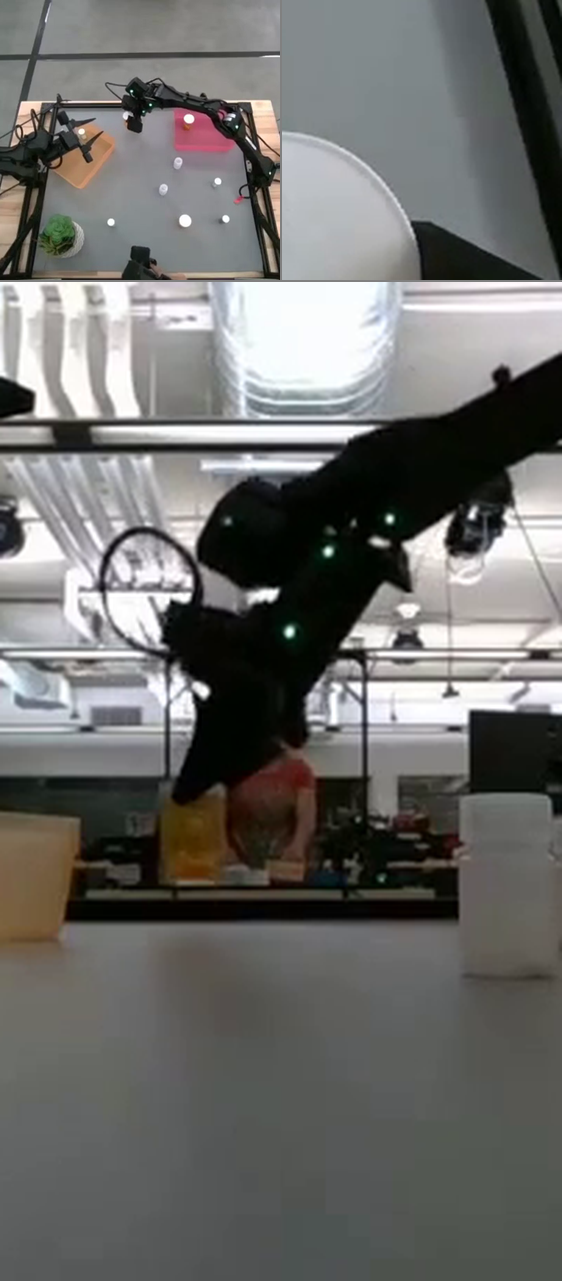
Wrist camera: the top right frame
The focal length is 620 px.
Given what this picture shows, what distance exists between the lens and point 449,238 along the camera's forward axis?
0.102 m

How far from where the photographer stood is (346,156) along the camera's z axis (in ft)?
0.321

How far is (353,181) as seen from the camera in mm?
97

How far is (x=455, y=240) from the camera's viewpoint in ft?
0.334

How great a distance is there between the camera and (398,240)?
97mm

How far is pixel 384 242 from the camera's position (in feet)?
0.315

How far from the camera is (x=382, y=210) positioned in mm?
97

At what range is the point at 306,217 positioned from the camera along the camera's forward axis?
0.094 metres

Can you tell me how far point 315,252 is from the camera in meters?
0.093
